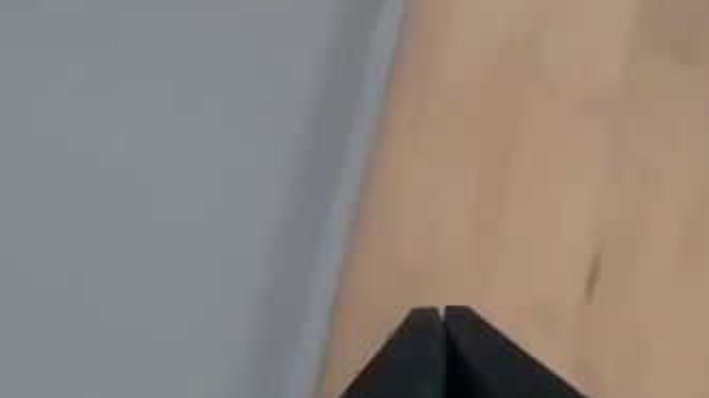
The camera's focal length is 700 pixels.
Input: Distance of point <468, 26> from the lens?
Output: Depth: 0.366 m.
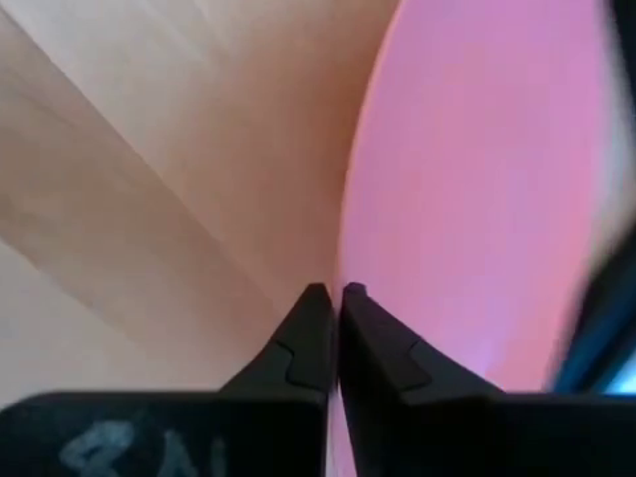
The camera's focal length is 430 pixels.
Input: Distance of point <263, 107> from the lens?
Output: Depth: 0.156 m.
